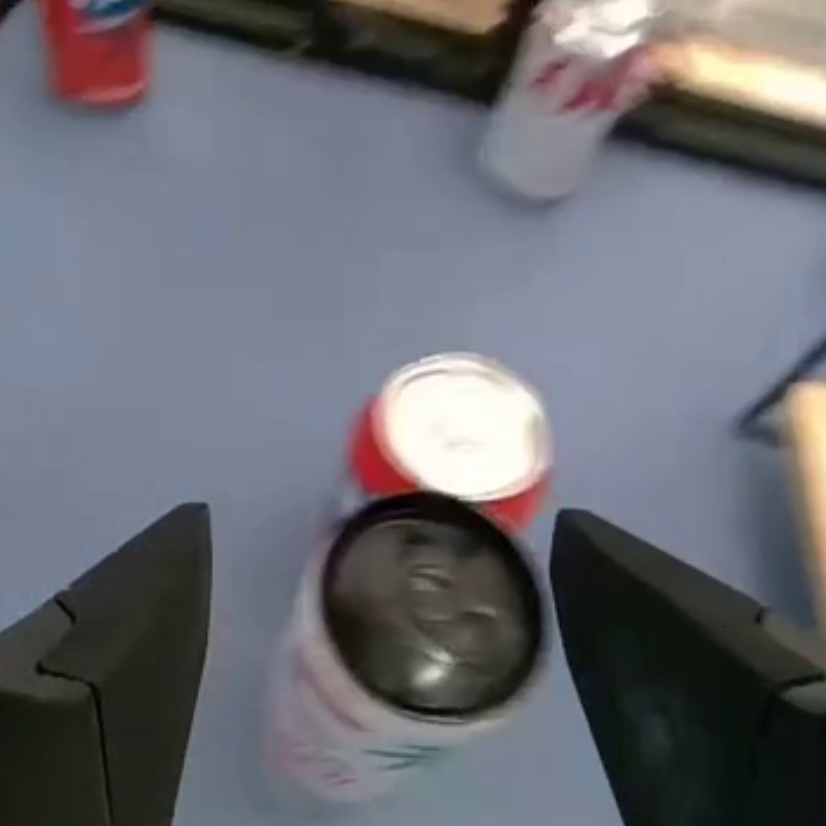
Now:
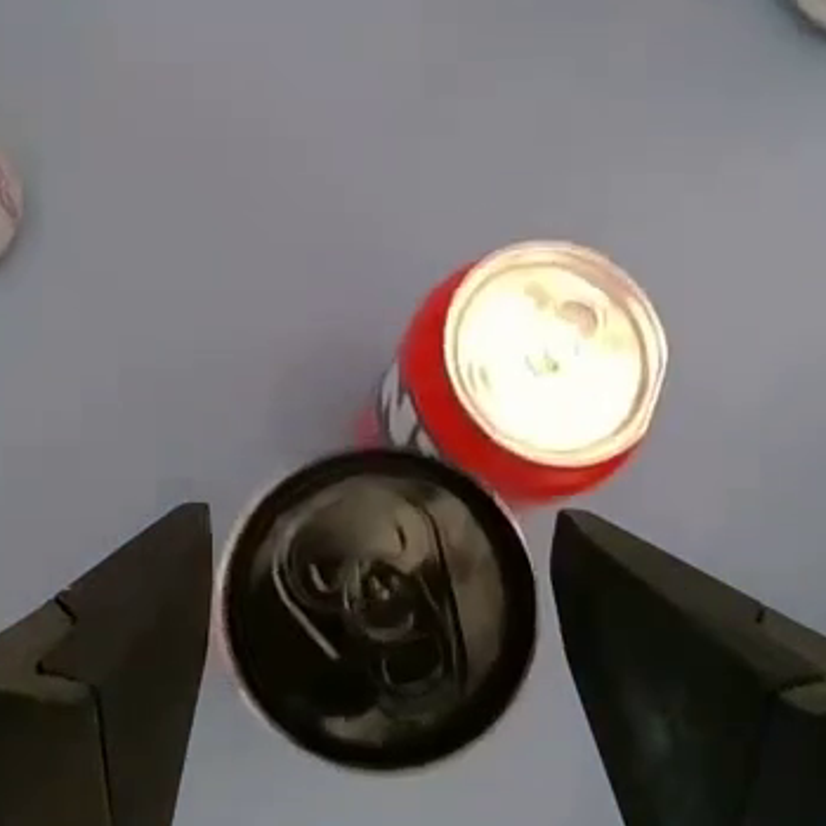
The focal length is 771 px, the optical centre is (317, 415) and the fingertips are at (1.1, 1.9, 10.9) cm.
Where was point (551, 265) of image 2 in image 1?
[437, 372]
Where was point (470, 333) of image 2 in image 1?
[402, 428]
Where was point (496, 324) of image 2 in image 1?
[417, 417]
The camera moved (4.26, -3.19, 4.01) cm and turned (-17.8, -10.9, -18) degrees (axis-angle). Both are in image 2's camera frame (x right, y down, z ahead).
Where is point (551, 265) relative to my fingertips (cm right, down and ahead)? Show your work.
Match in image 1: (437, 372)
Lens distortion: small
Corrected for the turn = (437, 372) rotated by (17.8, 10.9, 18) degrees = (654, 184)
Shift in x = 654 - 551 = 103 px
Pixels from centre = 654 - 317 = 337 px
Depth = (focal length * move right - pixels from centre * move ahead) / shift = (771 * 4.26 - 337 * 4.01) / 103 = (3284.46 - 1351.37) / 103 = 1933.09 / 103 = 18.8 cm
Right of the camera = (x - centre x) * depth / focal length = (551 - 317) * 18.8 / 771 = 5.7 cm
Down from the camera = (y - centre y) * depth / focal length = (265 - 415) * 18.8 / 771 = -3.7 cm
From the fingertips = (right, down, depth) - fingertips = (5.7, -3.7, 18.8) - (1.1, 1.9, 10.9) = (4.6, -5.6, 7.9) cm
Would the fingertips close on that exact spot? no
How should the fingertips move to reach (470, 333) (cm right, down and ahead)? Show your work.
Match in image 1: (402, 428)
Lens distortion: small
Corrected for the turn = (402, 428) rotated by (17.8, 10.9, 18) degrees = (591, 234)
Shift in x = 591 - 470 = 121 px
Pixels from centre = 591 - 317 = 274 px
Depth = (focal length * move right - pixels from centre * move ahead) / shift = (771 * 4.26 - 274 * 4.01) / 121 = (3284.46 - 1098.74) / 121 = 2185.72 / 121 = 18.1 cm
Right of the camera = (x - centre x) * depth / focal length = (470 - 317) * 18.1 / 771 = 3.6 cm
Down from the camera = (y - centre y) * depth / focal length = (333 - 415) * 18.1 / 771 = -1.9 cm
From the fingertips = (right, down, depth) - fingertips = (3.6, -1.9, 18.1) - (1.1, 1.9, 10.9) = (2.5, -3.8, 7.2) cm
Would the fingertips close on that exact spot? no
